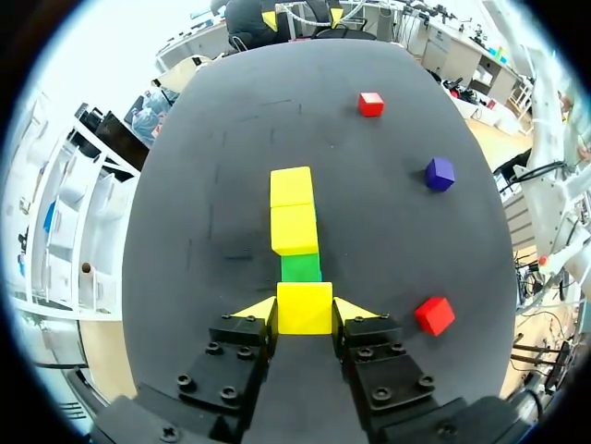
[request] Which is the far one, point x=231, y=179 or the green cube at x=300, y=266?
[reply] point x=231, y=179
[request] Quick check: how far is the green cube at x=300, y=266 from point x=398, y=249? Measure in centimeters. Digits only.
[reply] 12.4
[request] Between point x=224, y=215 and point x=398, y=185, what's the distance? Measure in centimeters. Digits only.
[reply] 22.9
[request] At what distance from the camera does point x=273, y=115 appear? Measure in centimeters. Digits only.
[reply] 28.7
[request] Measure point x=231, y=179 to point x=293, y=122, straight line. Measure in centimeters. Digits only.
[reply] 13.1
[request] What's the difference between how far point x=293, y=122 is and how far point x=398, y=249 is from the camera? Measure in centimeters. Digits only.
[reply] 7.2
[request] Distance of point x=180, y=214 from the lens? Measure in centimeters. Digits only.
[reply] 25.0
